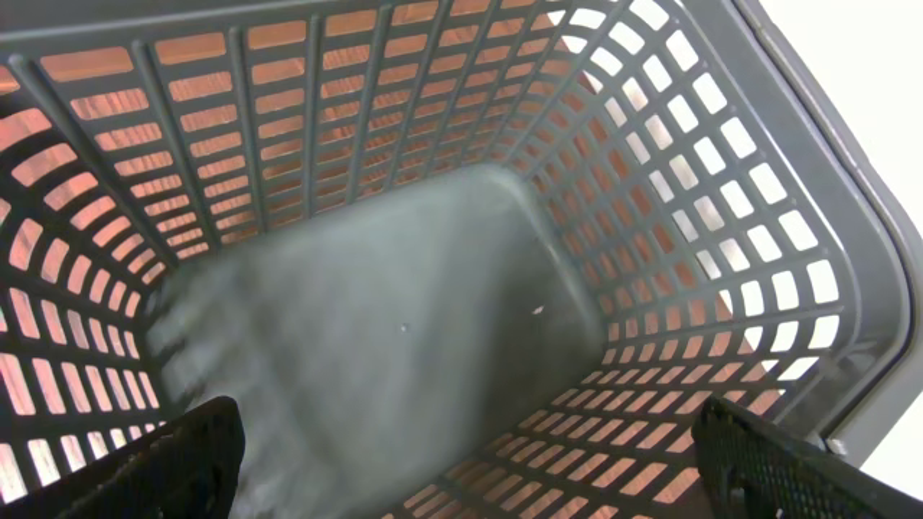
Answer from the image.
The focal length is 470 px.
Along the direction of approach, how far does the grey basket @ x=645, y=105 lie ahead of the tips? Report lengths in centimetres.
28.7
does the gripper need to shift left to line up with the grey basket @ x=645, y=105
No
